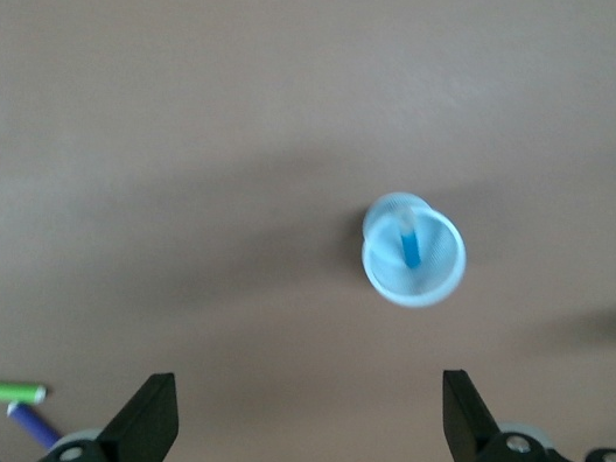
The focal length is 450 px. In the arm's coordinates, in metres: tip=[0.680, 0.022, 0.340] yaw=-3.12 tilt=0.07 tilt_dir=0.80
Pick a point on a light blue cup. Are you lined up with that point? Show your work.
Light blue cup: at (419, 287)
Where the gripper would land: (342, 217)
Gap right in the picture ≈ 0.077 m
Gap up in the picture ≈ -0.058 m
Picture right, in the arm's axes = (cos(yaw), sin(yaw)) = (cos(-3.12), sin(-3.12)) = (-1.000, -0.022)
Picture up, in the arm's axes = (-sin(yaw), cos(yaw)) = (0.022, -1.000)
Move = gap right × picture right + gap up × picture up = 0.077 × (-1.000, -0.022) + (-0.058) × (0.022, -1.000) = (-0.078, 0.056) m
Target = tip + move = (0.680, 0.022) + (-0.078, 0.056) = (0.602, 0.078) m
Length of the move = √((-0.078)² + 0.056²) = 0.096 m
Lined up (within 0.02 m)? 0.096 ≥ 0.02, so no
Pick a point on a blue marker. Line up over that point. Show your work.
Blue marker: at (405, 215)
Where the gripper would land: (342, 217)
Gap right in the picture ≈ 0.059 m
Gap up in the picture ≈ 0.019 m
Picture right, in the arm's axes = (cos(yaw), sin(yaw)) = (cos(-3.12), sin(-3.12)) = (-1.000, -0.022)
Picture up, in the arm's axes = (-sin(yaw), cos(yaw)) = (0.022, -1.000)
Move = gap right × picture right + gap up × picture up = 0.059 × (-1.000, -0.022) + 0.019 × (0.022, -1.000) = (-0.059, -0.020) m
Target = tip + move = (0.680, 0.022) + (-0.059, -0.020) = (0.621, 0.002) m
Length of the move = √((-0.059)² + (-0.020)²) = 0.062 m
Lined up to begin with (within 0.02 m)? 0.062 ≥ 0.02, so no
